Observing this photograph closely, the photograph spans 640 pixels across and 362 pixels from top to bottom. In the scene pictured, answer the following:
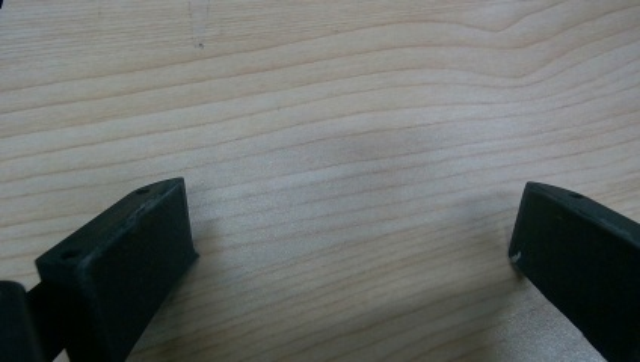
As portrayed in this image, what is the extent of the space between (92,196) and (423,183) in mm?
104

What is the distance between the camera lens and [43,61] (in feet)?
0.410

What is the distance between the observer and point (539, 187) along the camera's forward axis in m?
0.076

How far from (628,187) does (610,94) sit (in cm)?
3.9

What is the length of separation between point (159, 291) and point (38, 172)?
0.232 feet

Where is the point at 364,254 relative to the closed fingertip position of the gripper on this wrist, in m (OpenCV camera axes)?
(0.003, 0.014, -0.019)

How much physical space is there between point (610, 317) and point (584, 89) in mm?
96

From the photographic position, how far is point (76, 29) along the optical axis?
5.21 inches

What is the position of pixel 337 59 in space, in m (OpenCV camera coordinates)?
(0.007, -0.047, 0.126)

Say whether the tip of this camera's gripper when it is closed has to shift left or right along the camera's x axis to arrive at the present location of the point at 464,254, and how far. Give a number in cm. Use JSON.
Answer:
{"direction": "right", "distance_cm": 3.2}

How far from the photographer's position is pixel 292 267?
0.093 metres

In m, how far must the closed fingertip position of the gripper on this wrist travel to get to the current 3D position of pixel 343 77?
0.047

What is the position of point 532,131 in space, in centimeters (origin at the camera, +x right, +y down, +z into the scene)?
(7.4, -1.7, 11.3)

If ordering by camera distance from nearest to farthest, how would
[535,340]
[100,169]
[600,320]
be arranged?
1. [600,320]
2. [535,340]
3. [100,169]

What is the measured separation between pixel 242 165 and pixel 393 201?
0.163 feet

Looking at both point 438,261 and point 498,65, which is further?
point 498,65

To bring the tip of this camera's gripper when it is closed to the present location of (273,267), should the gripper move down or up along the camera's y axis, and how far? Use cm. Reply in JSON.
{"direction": "down", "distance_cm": 1.7}

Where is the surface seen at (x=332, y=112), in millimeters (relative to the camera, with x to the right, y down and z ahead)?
(4, -24, 116)

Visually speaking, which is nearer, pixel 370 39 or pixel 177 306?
pixel 177 306

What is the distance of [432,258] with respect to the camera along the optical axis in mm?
94

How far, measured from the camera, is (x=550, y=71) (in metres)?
0.125

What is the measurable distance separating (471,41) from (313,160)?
0.084 m

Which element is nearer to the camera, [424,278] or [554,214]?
[554,214]

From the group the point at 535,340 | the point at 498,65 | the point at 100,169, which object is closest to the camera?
the point at 535,340

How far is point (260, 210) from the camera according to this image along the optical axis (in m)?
0.100

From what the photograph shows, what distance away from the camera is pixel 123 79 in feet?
0.399

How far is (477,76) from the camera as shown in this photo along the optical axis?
0.124 metres
